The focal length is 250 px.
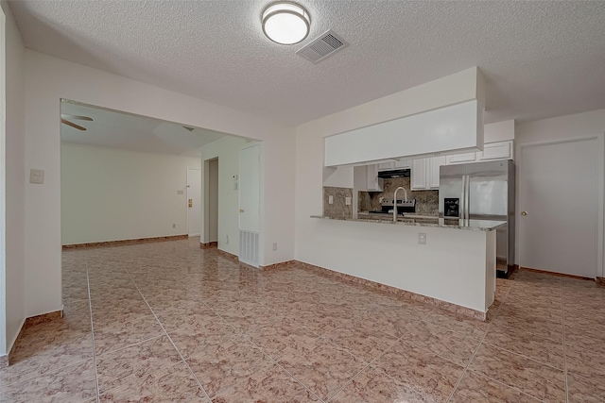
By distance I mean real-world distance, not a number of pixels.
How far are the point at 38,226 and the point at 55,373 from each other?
132 centimetres

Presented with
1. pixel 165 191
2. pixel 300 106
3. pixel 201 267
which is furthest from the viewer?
pixel 165 191

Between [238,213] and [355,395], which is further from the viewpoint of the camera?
[238,213]

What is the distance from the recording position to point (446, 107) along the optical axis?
8.64ft

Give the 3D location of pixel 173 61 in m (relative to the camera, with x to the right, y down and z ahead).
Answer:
(-1.21, -1.32, 2.37)

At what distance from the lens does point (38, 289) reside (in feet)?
7.37

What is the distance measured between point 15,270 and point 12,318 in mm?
346

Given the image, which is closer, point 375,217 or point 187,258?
point 375,217

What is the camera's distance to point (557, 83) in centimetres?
276

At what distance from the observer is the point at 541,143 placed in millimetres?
4039

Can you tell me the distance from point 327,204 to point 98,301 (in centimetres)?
310

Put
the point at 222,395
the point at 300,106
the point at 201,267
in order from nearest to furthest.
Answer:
the point at 222,395 < the point at 300,106 < the point at 201,267

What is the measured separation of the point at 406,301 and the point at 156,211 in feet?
22.3

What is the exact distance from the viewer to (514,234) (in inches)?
164

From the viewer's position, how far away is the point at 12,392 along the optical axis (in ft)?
4.74

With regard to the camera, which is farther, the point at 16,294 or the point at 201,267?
the point at 201,267

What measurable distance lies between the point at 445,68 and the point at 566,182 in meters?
3.23

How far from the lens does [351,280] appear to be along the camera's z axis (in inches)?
139

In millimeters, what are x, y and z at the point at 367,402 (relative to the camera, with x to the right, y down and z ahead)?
(358, 1113, 1394)

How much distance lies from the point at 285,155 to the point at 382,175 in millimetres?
2096

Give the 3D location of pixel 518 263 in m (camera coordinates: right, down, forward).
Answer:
(3.67, 1.06, 4.28)

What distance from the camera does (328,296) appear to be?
9.66 ft

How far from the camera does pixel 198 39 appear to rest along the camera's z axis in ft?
6.70
